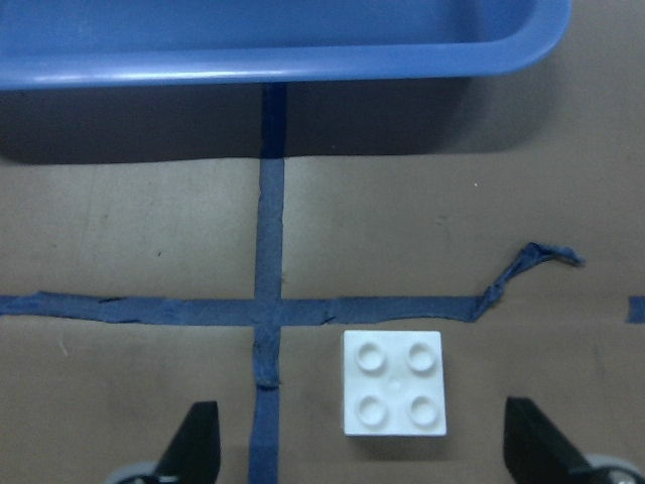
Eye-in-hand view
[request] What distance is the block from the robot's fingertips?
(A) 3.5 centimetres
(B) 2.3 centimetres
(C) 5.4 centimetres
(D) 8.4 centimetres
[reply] B
